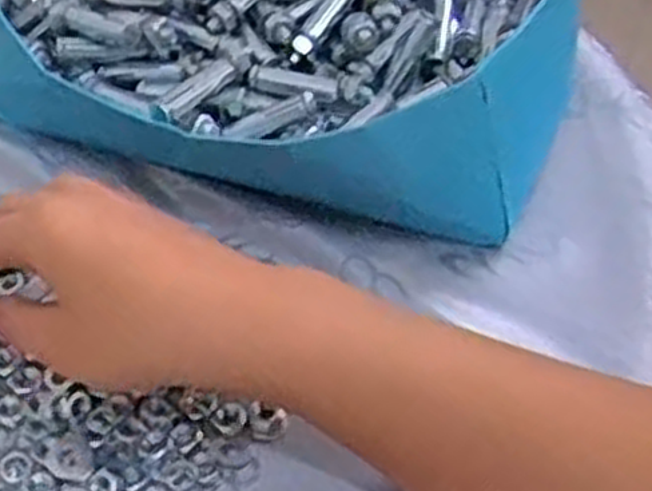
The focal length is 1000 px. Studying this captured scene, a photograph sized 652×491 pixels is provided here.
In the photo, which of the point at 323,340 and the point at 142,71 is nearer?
the point at 323,340

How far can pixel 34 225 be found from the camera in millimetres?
353

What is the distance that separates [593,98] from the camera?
531 millimetres

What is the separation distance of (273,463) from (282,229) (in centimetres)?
11.4

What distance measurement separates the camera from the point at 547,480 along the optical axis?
0.336 metres

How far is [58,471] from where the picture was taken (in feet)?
1.272

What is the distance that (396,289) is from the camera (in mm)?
435

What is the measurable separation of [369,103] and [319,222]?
0.060 metres

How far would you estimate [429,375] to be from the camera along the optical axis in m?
0.333

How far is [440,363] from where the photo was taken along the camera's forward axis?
33.5 centimetres

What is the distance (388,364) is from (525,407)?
4.8 centimetres

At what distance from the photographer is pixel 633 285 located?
449 mm

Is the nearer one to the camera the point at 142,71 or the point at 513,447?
the point at 513,447

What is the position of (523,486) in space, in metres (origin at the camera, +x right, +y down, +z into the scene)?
(0.064, 0.078, 0.337)

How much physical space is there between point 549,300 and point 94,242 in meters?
0.203

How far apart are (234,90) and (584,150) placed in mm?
186

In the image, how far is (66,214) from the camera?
35.5cm

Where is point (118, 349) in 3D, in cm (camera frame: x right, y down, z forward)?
(-7.0, 3.4, 34.1)

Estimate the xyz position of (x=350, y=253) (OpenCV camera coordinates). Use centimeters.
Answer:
(1.1, 0.3, 44.9)

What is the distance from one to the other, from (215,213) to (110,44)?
0.093 meters
